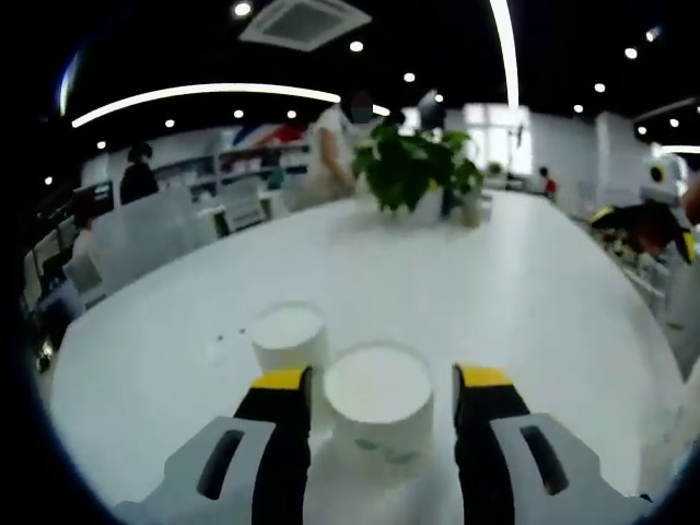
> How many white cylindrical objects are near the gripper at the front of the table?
There are two white cylindrical objects near the gripper.
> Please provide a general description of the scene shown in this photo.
The photo shows a wide-angle view of an indoor room with a dark ceiling, bright strip lights and small round lights. A large white surface occupies the centre, with a gripper and pale cylindrical items in the foreground and green foliage toward the far end. Several people and pieces of furniture are visible in the blurred background.
> Now determine: the table at (525, 295) or the point at (316, 94), which is farther from the camera?
point at (316, 94)
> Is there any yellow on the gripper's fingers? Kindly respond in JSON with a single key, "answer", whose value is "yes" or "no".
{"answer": "yes"}
